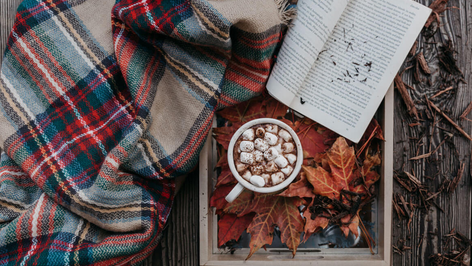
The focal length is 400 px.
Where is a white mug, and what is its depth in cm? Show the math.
Location: (247, 183)
Endpoints: (226, 200), (290, 127)
Size in pixels = sqrt((290 - 226)**2 + (200 - 127)**2) = 97 px
Real size ~ 11.8 cm
Distance = focal length * real size / size in pixels = 400 * 11.8 / 97 = 48.7 cm
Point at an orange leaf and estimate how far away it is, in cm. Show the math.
Location: (274, 218)
Endpoints: (245, 258), (298, 197)
Size in pixels = sqrt((298 - 245)**2 + (258 - 197)**2) = 81 px
Real size ~ 10.8 cm
Distance = focal length * real size / size in pixels = 400 * 10.8 / 81 = 53.3 cm
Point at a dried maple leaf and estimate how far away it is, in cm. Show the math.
Location: (254, 109)
Endpoints: (218, 114), (286, 106)
Size in pixels = sqrt((286 - 218)**2 + (114 - 106)**2) = 68 px
Real size ~ 9.6 cm
Distance = focal length * real size / size in pixels = 400 * 9.6 / 68 = 56.5 cm
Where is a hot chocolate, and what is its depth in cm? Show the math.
Location: (265, 155)
Endpoints: (240, 175), (289, 133)
Size in pixels = sqrt((289 - 240)**2 + (175 - 133)**2) = 65 px
Real size ~ 7.9 cm
Distance = focal length * real size / size in pixels = 400 * 7.9 / 65 = 48.6 cm
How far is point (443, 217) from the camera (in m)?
0.593
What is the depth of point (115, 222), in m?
0.514
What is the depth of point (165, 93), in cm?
54.5
